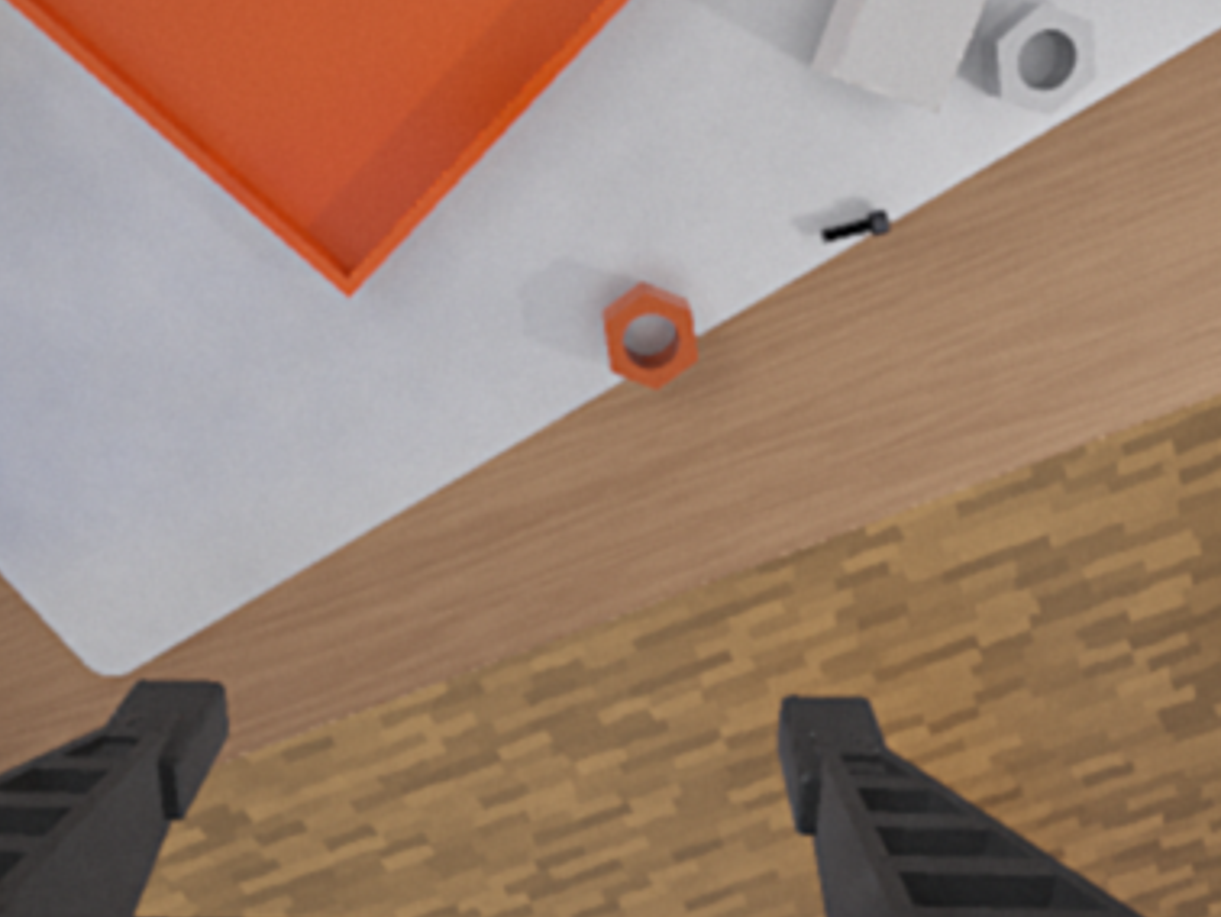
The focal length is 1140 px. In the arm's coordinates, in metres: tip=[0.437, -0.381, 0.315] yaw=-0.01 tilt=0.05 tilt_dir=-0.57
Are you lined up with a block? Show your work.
Block: pixel (902, 24)
Where the gripper would land: (543, 211)
Error right in the image: about 0.112 m
Error up in the image: about 0.068 m
Image right, in the arm's axes = (cos(yaw), sin(yaw)) = (cos(-0.01), sin(-0.01)) = (1.000, -0.010)
Image up, in the arm's axes = (-sin(yaw), cos(yaw)) = (0.010, 1.000)
Move = error right * image right + error up * image up = 0.112 * (1.000, -0.010) + 0.068 * (0.010, 1.000) = (0.113, 0.067) m
New position = tip + move = (0.437, -0.381) + (0.113, 0.067) = (0.550, -0.314) m
Distance to move = sqrt(0.113^2 + 0.067^2) = 0.131 m
Lined up (within 0.02 m)? 0.131 >= 0.02, so no
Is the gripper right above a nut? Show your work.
Nut: pixel (663, 360)
Where the gripper would land: (543, 211)
Error right in the image: about 0.045 m
Error up in the image: about -0.052 m
Image right, in the arm's axes = (cos(yaw), sin(yaw)) = (cos(-0.01), sin(-0.01)) = (1.000, -0.010)
Image up, in the arm's axes = (-sin(yaw), cos(yaw)) = (0.010, 1.000)
Move = error right * image right + error up * image up = 0.045 * (1.000, -0.010) + (-0.052) * (0.010, 1.000) = (0.044, -0.052) m
New position = tip + move = (0.437, -0.381) + (0.044, -0.052) = (0.481, -0.433) m
Distance to move = sqrt(0.044^2 + (-0.052)^2) = 0.068 m
Lined up (within 0.02 m)? 0.068 >= 0.02, so no
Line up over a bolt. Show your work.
Bolt: pixel (857, 227)
Where the gripper would land: (543, 211)
Error right in the image: about 0.112 m
Error up in the image: about -0.002 m
Image right, in the arm's axes = (cos(yaw), sin(yaw)) = (cos(-0.01), sin(-0.01)) = (1.000, -0.010)
Image up, in the arm's axes = (-sin(yaw), cos(yaw)) = (0.010, 1.000)
Move = error right * image right + error up * image up = 0.112 * (1.000, -0.010) + (-0.002) * (0.010, 1.000) = (0.112, -0.003) m
New position = tip + move = (0.437, -0.381) + (0.112, -0.003) = (0.549, -0.384) m
Distance to move = sqrt(0.112^2 + (-0.003)^2) = 0.112 m
Lined up before the move (within 0.02 m)? 0.112 >= 0.02, so no
